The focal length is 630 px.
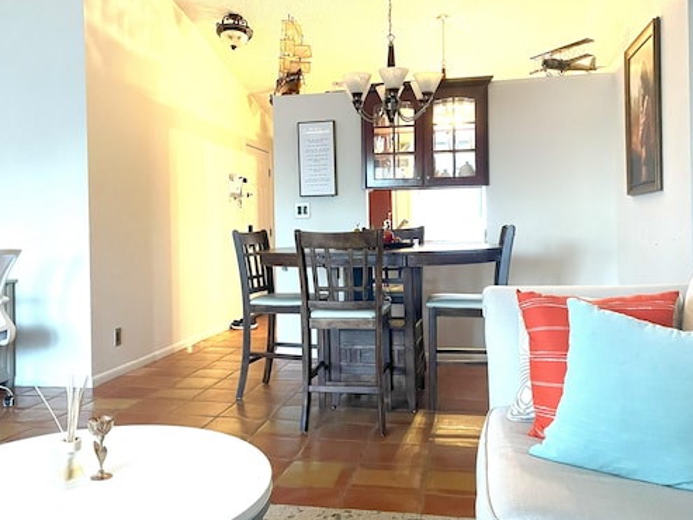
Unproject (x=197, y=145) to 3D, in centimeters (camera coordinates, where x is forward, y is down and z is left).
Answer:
(554, -103, 133)

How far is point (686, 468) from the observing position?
54.2 inches

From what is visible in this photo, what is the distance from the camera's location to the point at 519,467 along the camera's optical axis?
1.46 m

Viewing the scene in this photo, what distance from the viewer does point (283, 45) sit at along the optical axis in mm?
5279

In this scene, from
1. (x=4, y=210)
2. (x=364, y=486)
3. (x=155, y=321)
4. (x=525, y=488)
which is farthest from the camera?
(x=155, y=321)

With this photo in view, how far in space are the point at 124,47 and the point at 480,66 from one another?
3621mm

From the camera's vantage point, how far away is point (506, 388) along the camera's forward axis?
195cm

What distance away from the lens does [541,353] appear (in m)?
1.73

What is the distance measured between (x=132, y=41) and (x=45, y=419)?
105 inches

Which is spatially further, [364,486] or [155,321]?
[155,321]

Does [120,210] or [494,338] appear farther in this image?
[120,210]

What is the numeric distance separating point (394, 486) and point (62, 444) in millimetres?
1370

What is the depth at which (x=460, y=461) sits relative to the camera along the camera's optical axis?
2.68 metres

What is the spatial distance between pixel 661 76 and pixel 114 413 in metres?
3.44

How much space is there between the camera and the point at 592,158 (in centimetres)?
458

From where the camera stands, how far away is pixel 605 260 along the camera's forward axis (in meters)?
4.60

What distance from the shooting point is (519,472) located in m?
1.43

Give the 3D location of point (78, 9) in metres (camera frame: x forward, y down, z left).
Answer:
(3.86, -1.59, 1.70)

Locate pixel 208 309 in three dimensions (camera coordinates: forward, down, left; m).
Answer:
(5.77, 0.46, 1.27)

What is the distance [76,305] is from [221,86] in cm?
294

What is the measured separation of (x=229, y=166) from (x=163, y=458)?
5.06m

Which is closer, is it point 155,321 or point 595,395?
point 595,395

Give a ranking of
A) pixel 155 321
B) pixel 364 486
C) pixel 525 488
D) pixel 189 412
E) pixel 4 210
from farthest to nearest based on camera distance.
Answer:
pixel 155 321 → pixel 4 210 → pixel 189 412 → pixel 364 486 → pixel 525 488
